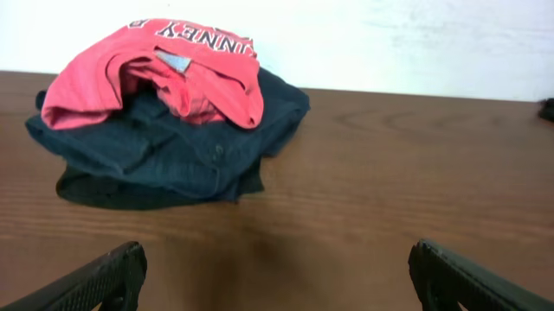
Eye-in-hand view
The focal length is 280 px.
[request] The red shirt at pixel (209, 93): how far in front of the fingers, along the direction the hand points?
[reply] 0.222 meters
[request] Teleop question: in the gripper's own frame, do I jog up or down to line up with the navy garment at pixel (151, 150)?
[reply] down
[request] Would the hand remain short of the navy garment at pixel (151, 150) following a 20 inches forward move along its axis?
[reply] no
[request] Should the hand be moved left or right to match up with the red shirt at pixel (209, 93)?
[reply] left
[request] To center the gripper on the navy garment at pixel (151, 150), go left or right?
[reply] left
